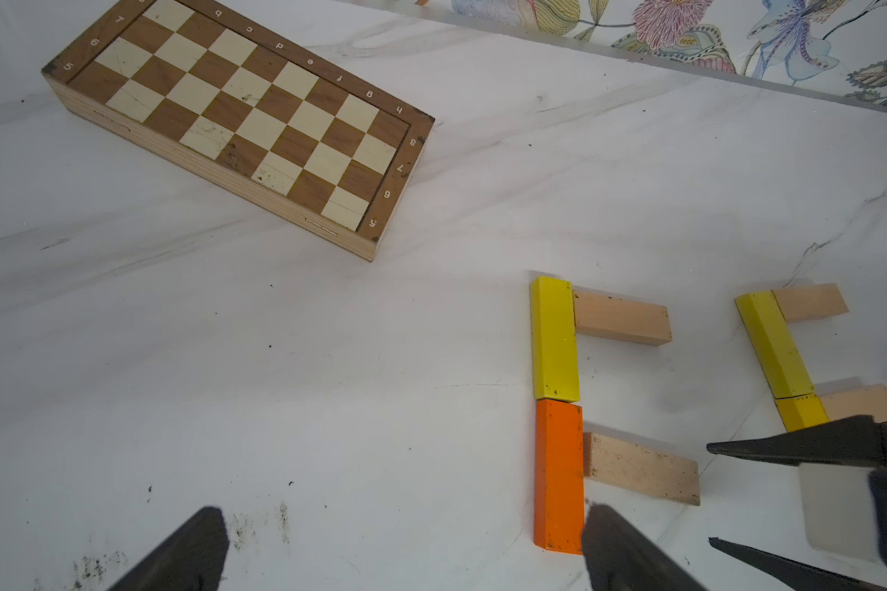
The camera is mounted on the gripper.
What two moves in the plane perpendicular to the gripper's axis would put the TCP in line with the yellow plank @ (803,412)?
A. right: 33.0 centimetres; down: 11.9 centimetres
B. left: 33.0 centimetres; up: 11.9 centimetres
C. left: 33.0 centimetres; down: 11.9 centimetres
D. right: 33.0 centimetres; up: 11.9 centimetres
A
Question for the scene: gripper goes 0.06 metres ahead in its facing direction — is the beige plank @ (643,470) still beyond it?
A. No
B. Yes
B
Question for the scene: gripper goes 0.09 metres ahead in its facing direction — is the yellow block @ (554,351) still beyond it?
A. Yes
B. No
A
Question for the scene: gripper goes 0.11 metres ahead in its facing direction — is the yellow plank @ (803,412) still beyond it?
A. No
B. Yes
B
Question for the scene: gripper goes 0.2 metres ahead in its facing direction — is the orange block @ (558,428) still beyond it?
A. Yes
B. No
B
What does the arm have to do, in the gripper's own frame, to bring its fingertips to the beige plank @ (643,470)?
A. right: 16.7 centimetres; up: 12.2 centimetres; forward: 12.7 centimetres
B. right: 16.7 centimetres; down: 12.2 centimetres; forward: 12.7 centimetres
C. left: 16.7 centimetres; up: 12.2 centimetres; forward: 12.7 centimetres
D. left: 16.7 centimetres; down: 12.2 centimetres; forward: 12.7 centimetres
B
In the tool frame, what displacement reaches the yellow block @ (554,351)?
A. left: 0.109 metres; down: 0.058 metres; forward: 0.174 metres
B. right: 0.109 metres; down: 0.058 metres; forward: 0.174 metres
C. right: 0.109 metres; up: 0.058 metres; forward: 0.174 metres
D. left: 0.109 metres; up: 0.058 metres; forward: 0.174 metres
B
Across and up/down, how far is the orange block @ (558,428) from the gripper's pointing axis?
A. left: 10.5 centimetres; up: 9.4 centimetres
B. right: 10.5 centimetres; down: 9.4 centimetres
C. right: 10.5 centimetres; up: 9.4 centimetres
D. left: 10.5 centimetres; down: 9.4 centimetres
B
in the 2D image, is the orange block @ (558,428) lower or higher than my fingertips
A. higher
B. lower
A
